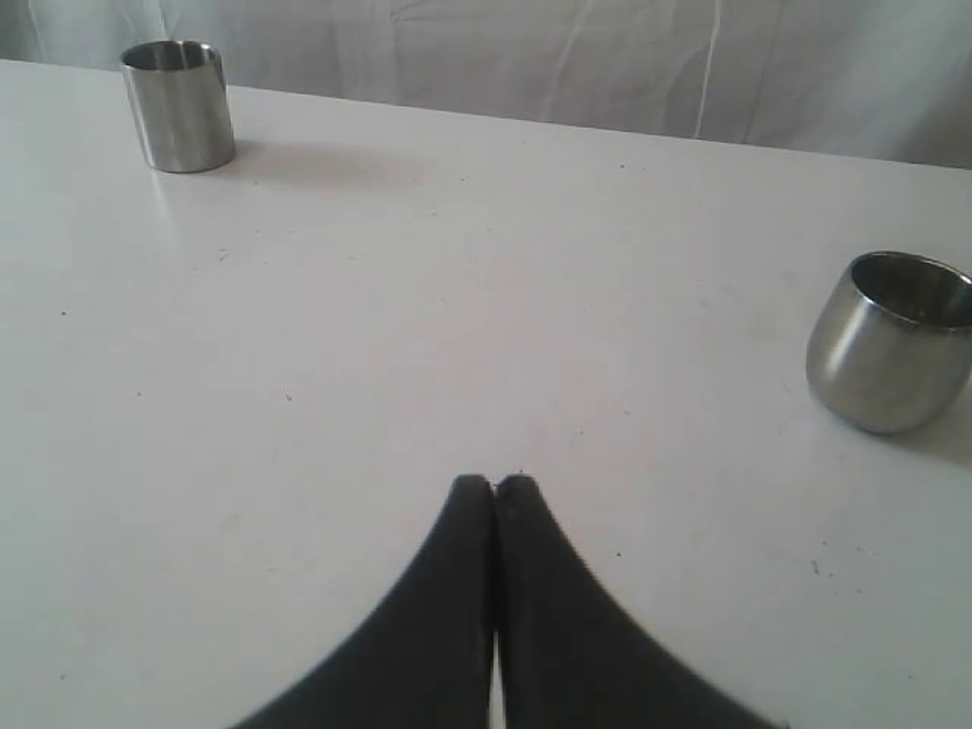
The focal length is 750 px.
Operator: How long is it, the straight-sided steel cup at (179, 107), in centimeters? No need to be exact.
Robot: 11 centimeters.
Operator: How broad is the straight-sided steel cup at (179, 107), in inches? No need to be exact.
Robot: 3 inches.
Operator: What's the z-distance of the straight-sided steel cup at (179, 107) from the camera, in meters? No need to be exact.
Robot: 0.57 meters.
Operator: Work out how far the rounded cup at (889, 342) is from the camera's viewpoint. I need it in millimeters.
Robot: 357 millimeters.
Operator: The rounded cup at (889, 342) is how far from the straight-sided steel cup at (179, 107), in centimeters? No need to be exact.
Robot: 50 centimeters.
